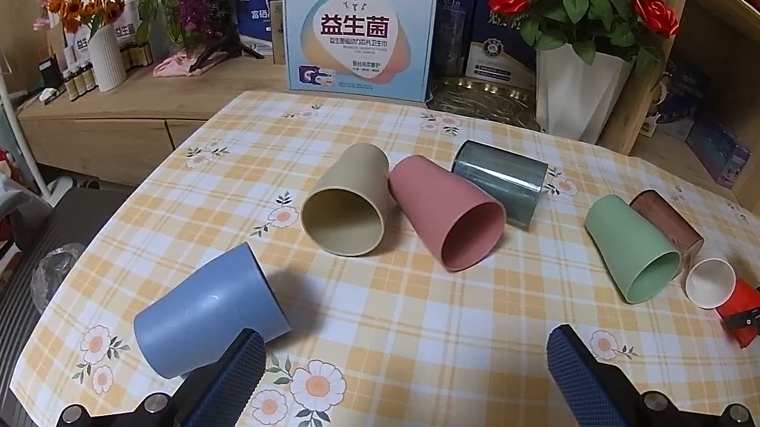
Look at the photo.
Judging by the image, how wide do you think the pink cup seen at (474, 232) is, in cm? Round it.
6 cm
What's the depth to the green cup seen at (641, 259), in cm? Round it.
26 cm
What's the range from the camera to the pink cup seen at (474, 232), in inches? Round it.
13 in
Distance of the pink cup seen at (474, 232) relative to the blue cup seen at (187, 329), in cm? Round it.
26 cm
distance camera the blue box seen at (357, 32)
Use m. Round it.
0.54 m
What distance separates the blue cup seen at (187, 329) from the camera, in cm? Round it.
19 cm
